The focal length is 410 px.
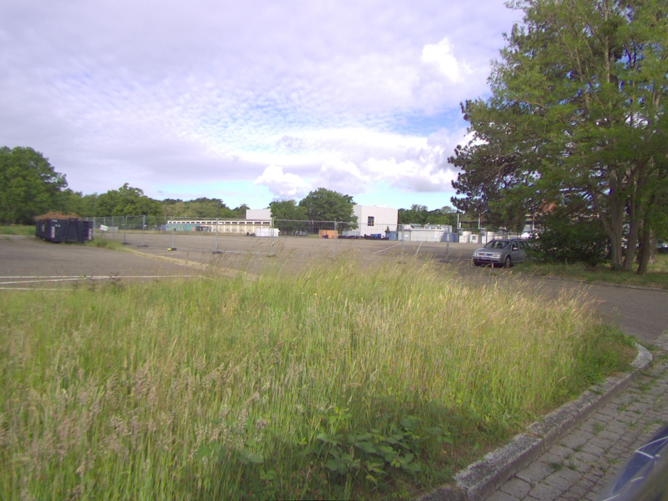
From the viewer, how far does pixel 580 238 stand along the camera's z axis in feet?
60.2

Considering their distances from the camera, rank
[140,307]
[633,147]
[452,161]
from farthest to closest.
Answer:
[452,161]
[633,147]
[140,307]

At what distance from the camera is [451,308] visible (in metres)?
6.96

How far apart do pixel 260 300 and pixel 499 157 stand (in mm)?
24792

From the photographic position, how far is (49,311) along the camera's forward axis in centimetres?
404

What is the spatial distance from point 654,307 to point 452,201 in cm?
1712

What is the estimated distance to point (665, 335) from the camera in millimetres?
7348

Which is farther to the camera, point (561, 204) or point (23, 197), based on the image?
point (23, 197)

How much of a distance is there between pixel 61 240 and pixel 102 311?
26.5 m

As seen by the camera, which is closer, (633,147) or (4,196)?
(633,147)

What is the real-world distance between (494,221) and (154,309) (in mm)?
25680

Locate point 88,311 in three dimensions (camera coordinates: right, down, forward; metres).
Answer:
(-2.64, 0.63, 4.36)

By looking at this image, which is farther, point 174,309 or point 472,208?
point 472,208

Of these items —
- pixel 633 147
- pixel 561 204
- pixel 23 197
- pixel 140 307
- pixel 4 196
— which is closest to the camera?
pixel 140 307

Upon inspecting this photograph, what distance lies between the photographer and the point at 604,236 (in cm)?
1825

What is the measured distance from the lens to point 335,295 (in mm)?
5622

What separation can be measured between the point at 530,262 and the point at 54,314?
19.6m

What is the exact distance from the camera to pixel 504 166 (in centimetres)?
2589

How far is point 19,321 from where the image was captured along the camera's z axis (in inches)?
158

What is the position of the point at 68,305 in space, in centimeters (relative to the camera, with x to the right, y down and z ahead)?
(-279, 56, 424)

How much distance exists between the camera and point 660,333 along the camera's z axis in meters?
7.45

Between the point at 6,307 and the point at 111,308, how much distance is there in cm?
107

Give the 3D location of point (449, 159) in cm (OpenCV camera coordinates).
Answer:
(742, -563, 2693)
